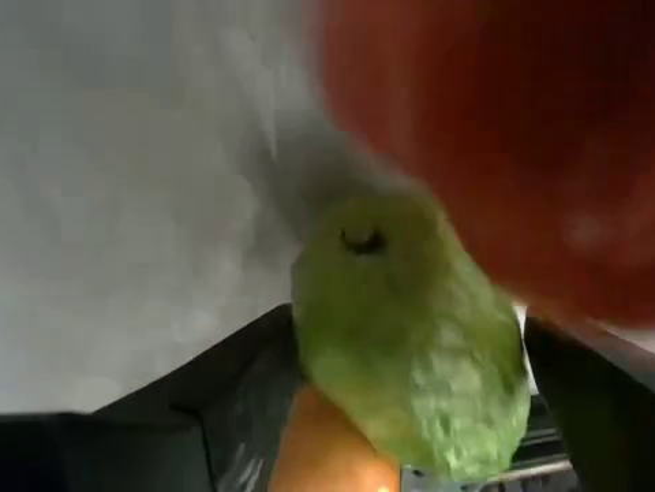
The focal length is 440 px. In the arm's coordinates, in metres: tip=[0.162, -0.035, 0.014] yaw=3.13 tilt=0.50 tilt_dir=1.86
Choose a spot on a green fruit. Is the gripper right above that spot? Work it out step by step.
Green fruit: at (408, 347)
Going straight down, the gripper lands at: (415, 325)
Offset right in the image ≈ -0.005 m
Offset up in the image ≈ 0.016 m, after correcting for the viewing angle (in raw pixels, the point is below the landing spot)
Image right, in the arm's axes = (cos(yaw), sin(yaw)) = (cos(3.13), sin(3.13)) = (-1.000, 0.012)
Image up, in the arm's axes = (-sin(yaw), cos(yaw)) = (-0.012, -1.000)
Move = offset right × image right + offset up × image up = -0.005 × (-1.000, 0.012) + 0.016 × (-0.012, -1.000) = (0.005, -0.016) m
Target = tip + move = (0.162, -0.035) + (0.005, -0.016) = (0.167, -0.051) m
Length of the move = √(0.005² + (-0.016)²) = 0.017 m
Lined up (within 0.02 m)? 0.017 < 0.02, so yes
